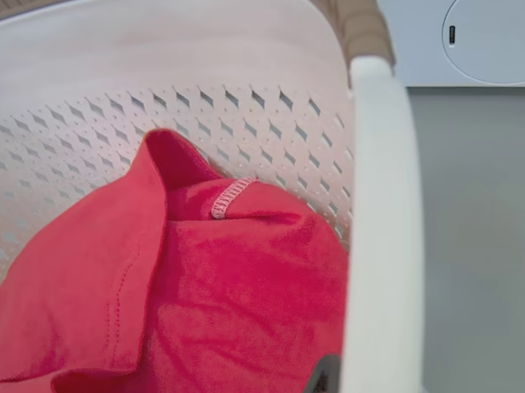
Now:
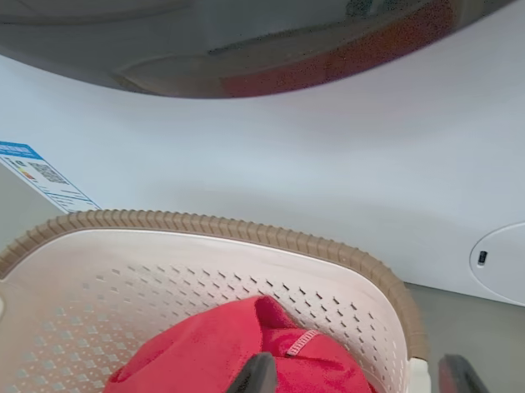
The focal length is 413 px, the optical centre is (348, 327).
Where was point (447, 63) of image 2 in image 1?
out of view
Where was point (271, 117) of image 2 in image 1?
out of view
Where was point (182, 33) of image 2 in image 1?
out of view
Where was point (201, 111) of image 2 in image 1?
out of view
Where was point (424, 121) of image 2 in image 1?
out of view
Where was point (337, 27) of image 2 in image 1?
out of view
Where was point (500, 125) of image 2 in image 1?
out of view
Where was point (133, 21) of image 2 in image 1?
out of view
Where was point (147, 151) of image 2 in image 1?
out of view
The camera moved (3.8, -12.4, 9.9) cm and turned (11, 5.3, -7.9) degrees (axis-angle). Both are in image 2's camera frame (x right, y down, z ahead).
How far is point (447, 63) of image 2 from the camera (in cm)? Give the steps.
Match in image 1: out of view, so can't triangulate
Estimated depth ≈ 19.4 cm
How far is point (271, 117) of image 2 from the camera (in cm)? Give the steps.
Match in image 1: out of view, so can't triangulate
Estimated depth ≈ 24.9 cm
